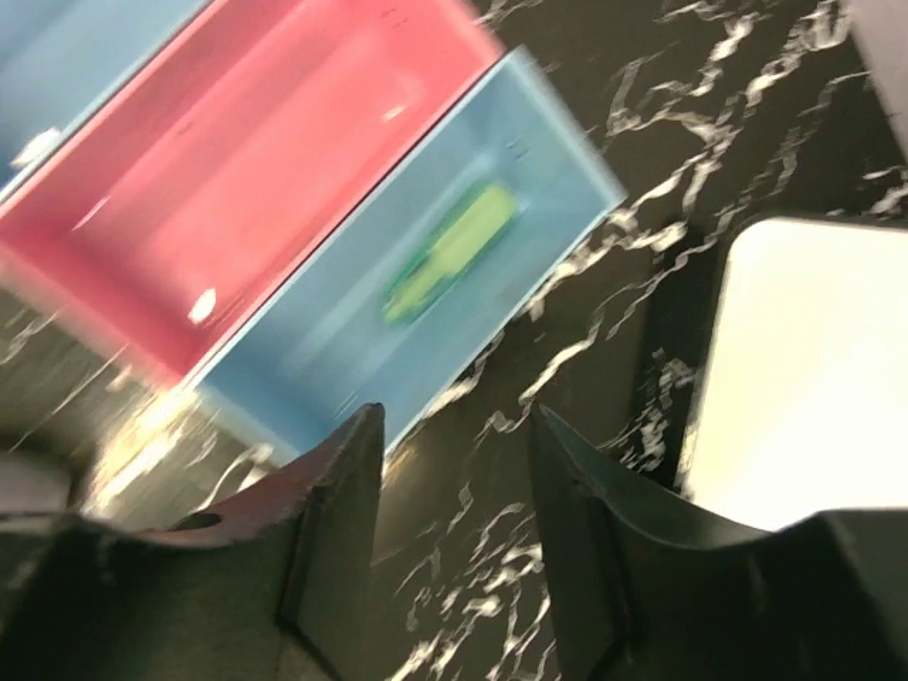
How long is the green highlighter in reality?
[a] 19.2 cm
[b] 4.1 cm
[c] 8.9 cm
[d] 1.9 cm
c
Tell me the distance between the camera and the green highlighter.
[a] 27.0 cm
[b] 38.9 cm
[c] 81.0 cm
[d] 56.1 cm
a
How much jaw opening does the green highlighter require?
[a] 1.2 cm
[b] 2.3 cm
b
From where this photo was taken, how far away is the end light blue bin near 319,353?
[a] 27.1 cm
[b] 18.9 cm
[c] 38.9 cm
a
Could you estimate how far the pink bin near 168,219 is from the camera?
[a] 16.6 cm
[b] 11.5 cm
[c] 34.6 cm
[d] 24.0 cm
d
